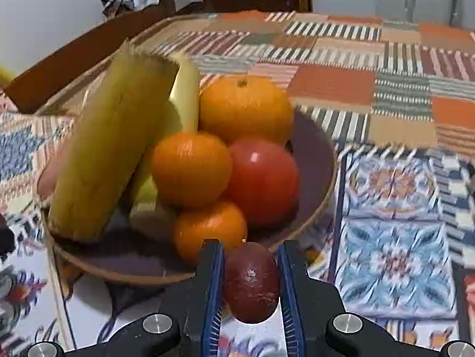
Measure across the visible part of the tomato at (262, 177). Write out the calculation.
Real size ≈ 4.5 cm
Endpoints: (257, 227), (266, 140)
Apparent size = √((266 − 257)² + (227 − 140)²) = 87 px
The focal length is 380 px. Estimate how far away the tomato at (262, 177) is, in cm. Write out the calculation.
Depth = focal length × real size / apparent size = 380 × 4.5 / 87 = 19.7 cm
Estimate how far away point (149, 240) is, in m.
0.203
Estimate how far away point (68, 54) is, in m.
0.912
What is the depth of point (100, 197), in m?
0.178
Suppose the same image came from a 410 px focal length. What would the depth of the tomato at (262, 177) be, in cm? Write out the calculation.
Depth = focal length × real size / apparent size = 410 × 4.5 / 87 = 21.2 cm
